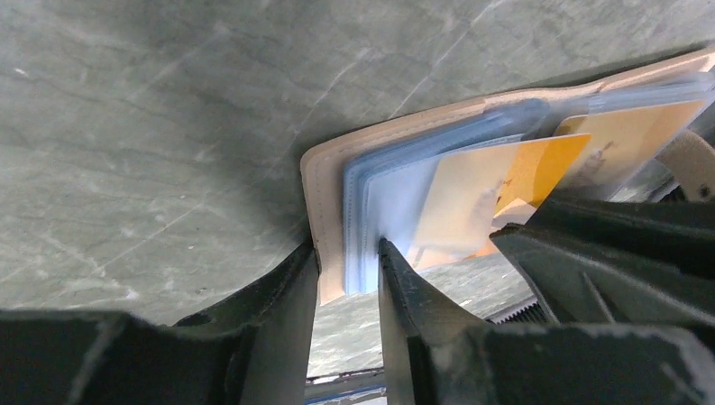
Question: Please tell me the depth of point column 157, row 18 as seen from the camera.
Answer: About 6.8 centimetres.

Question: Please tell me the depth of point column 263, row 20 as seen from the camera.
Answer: About 7.5 centimetres.

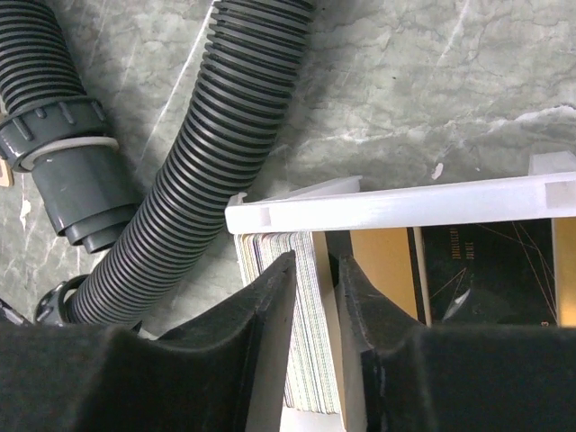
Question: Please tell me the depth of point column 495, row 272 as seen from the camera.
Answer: About 16.6 centimetres.

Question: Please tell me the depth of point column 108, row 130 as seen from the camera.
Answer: About 28.8 centimetres.

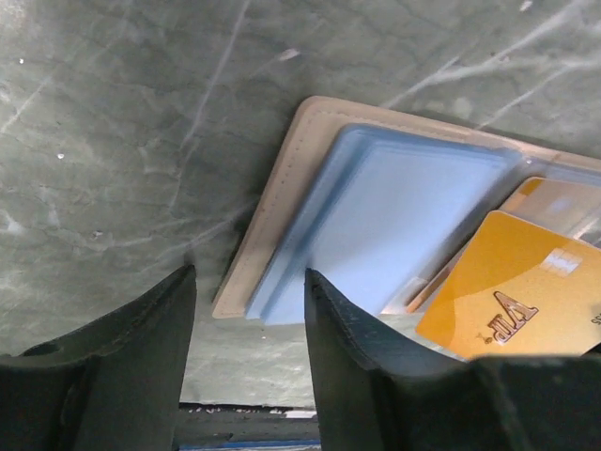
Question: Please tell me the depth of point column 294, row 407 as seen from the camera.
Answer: About 29.5 centimetres.

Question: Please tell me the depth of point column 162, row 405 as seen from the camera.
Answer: About 10.0 centimetres.

